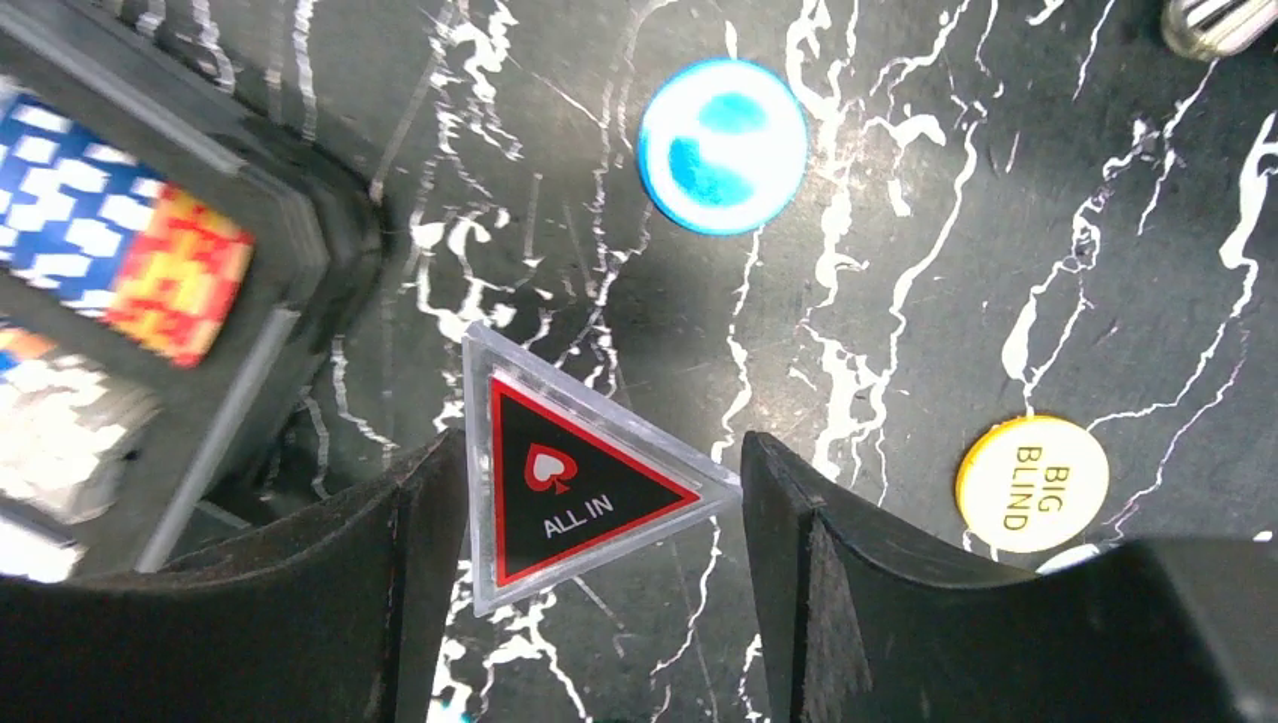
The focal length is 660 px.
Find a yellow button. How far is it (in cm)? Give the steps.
Pixel: (1031, 485)
Edge pixels: (979, 535), (1084, 431)
Span in the image = sqrt((1084 - 979)**2 + (535 - 431)**2) = 148 px
Actual span ~ 4.9 cm
Distance = focal length * actual span / span in the image = 660 * 4.9 / 148 = 21.9 cm
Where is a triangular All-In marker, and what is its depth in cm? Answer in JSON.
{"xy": [593, 485], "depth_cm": 14.0}
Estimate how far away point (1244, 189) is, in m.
0.199
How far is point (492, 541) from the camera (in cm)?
14.8
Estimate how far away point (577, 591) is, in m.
0.241
